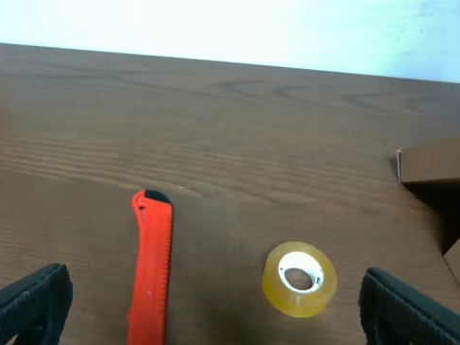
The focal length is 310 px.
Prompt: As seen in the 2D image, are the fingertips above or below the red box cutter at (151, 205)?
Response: In the 2D image, the fingertips are below the red box cutter at (151, 205).

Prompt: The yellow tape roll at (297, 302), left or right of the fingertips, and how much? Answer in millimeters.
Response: Around 61 millimeters to the right.

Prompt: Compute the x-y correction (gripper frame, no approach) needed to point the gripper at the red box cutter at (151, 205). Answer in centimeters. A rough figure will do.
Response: You'd move 6 centimeters to the left and 8 centimeters down.

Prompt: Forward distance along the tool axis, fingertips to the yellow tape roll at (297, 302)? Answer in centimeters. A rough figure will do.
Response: Around 9 centimeters to go.

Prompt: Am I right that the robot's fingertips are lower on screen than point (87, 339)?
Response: No.

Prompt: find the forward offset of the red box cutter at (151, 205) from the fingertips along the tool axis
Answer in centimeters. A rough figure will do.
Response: About 17 centimeters.

